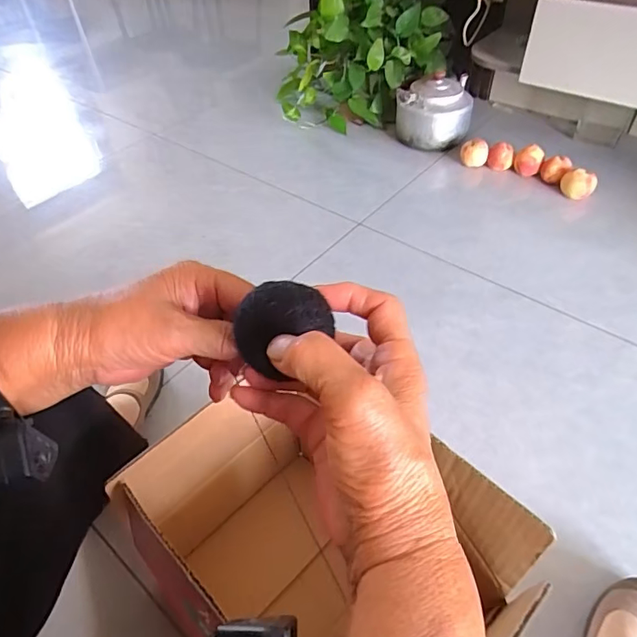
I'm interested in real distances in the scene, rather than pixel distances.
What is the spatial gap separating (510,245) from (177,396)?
2.510 feet

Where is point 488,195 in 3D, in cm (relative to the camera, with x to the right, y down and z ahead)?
(42.5, -31.0, 121.4)

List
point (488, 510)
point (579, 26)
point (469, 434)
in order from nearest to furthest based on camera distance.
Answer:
1. point (488, 510)
2. point (469, 434)
3. point (579, 26)

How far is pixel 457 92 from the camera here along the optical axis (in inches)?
51.11

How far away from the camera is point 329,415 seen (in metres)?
0.21

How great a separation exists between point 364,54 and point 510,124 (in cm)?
50.5

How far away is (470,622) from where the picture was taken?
0.603 ft

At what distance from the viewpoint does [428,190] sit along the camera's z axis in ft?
4.17

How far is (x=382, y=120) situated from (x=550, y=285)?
29.60 inches

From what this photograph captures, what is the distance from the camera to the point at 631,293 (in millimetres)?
986

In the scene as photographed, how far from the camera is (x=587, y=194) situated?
116.4 centimetres

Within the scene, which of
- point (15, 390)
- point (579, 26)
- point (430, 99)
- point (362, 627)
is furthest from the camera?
point (430, 99)

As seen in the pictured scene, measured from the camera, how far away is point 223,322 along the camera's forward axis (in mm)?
293

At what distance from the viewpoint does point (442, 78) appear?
4.293 feet

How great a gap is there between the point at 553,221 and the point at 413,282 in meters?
0.42

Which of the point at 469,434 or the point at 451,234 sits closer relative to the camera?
the point at 469,434

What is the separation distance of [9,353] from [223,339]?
4.71 inches

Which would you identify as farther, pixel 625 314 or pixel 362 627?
pixel 625 314

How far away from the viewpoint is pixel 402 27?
133.6 centimetres

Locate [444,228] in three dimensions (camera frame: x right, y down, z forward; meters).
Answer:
(0.292, -0.211, 1.126)

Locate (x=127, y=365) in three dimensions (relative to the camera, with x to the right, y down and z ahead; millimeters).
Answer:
(-114, 28, 286)

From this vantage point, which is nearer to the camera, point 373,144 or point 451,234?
point 451,234

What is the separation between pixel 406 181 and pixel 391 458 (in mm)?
1175
